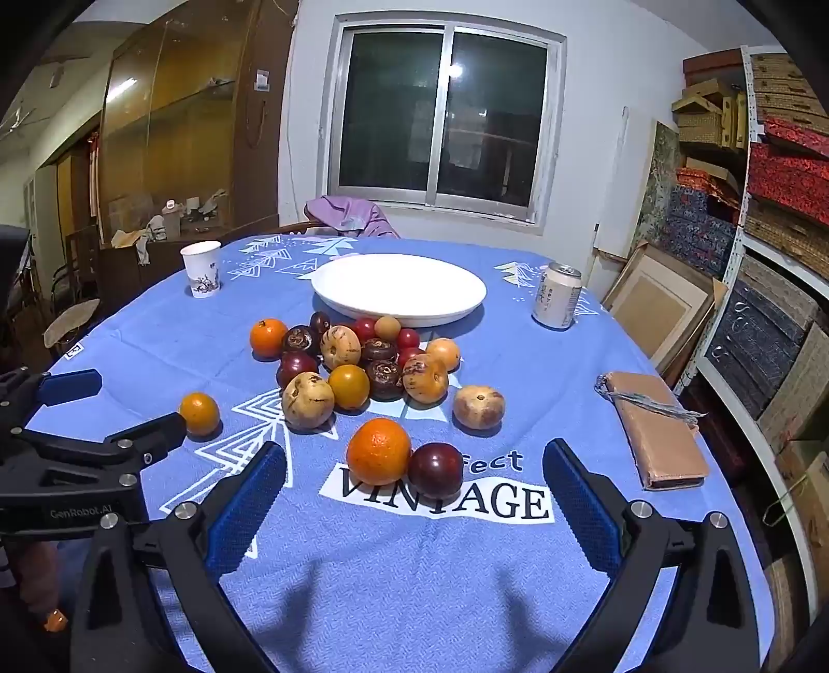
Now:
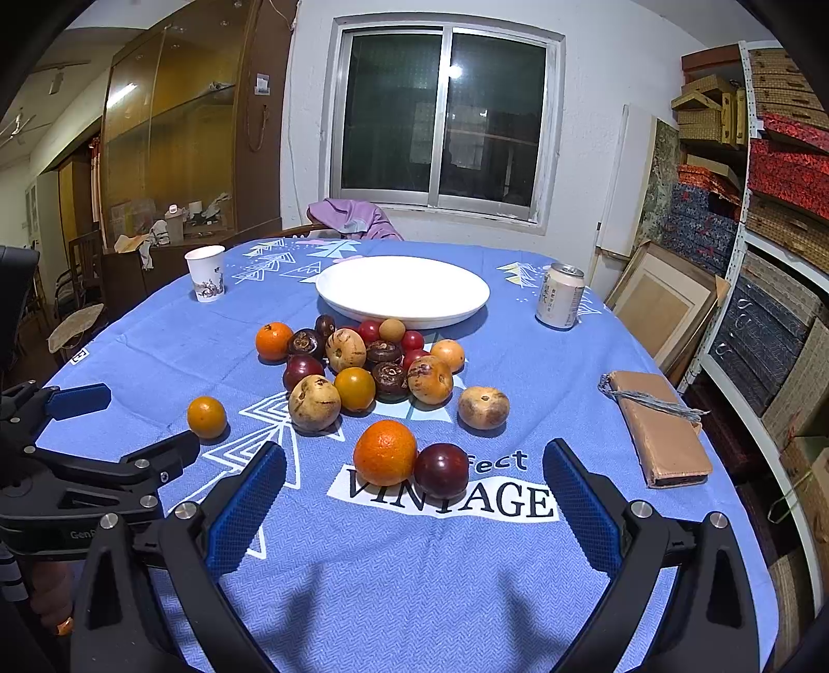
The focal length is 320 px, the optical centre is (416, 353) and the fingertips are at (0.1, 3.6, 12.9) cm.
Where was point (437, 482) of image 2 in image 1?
[431, 482]
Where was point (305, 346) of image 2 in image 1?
[300, 342]
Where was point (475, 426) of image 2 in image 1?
[470, 426]
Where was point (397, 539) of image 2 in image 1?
[390, 539]
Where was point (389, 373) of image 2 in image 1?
[384, 371]
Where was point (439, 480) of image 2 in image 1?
[433, 480]
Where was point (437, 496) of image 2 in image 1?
[430, 496]
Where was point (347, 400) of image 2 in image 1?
[341, 398]
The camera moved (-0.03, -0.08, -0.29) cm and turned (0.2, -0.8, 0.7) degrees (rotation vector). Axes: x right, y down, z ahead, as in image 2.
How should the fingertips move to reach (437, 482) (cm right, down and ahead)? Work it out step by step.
In image 1: (431, 482)
Lens distortion: small
Without the rotation = (431, 482) rotated by (-0.2, 0.8, -0.7) degrees = (437, 483)
Shift in y = 483 - 482 = 1 px, too small to triangulate
Depth by eye ≈ 19.7 cm
Right of the camera ≈ 1.3 cm
Down from the camera ≈ 8.5 cm
Offset = (right, down, depth) - fingertips = (1.3, 8.5, 19.7) - (0.1, 3.6, 12.9) = (1.2, 4.9, 6.8) cm
Between the fingers? no
